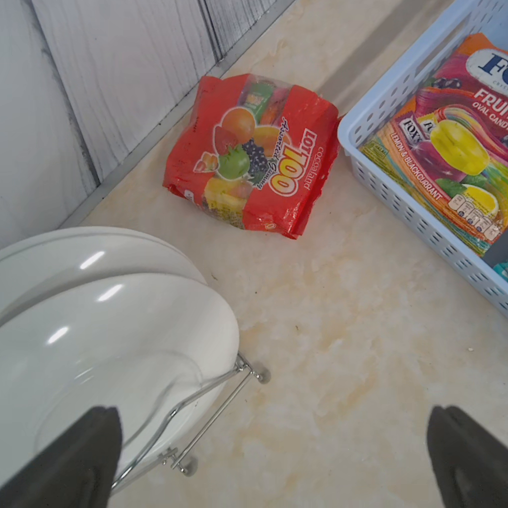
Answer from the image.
Prompt: I'd like to know the width of the red candy bag at (257, 148). I need it in cm.
Response: roughly 15.3 centimeters

